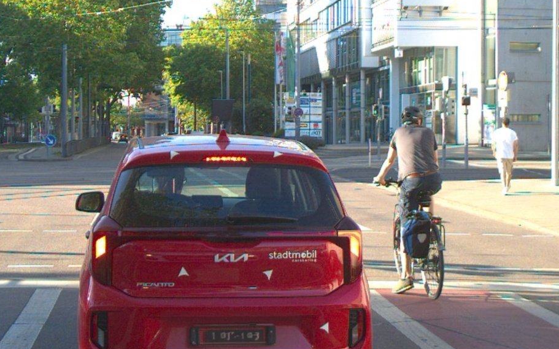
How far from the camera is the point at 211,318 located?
16.6 ft

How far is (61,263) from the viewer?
11.5 meters

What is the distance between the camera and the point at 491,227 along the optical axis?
16.9 metres

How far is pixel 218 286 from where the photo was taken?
5104 millimetres

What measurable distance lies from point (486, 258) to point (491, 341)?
17.1ft

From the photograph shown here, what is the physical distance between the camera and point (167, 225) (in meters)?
4.99

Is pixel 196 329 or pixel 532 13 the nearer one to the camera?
pixel 196 329

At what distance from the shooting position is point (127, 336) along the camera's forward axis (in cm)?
503

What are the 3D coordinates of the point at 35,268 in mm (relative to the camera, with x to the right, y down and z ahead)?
(-2731, 1004, 11027)

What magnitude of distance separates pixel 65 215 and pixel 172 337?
43.6 ft

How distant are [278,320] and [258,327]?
113 mm

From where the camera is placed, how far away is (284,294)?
5176 mm

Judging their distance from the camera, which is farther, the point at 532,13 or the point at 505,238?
the point at 532,13

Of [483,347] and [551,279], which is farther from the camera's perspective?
[551,279]

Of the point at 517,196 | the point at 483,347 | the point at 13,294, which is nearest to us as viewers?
the point at 483,347

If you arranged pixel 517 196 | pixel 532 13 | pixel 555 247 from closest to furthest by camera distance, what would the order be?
pixel 555 247 < pixel 517 196 < pixel 532 13

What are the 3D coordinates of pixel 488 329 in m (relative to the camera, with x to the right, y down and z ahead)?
(1.68, 1.18, 8.09)

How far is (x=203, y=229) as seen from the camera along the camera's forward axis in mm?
5065

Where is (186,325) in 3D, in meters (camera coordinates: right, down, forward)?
(-0.46, 0.72, 4.95)

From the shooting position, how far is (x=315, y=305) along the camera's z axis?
5105 mm

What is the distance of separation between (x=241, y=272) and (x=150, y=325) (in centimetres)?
53

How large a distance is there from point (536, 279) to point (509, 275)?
0.33m

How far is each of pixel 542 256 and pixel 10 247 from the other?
6969 millimetres
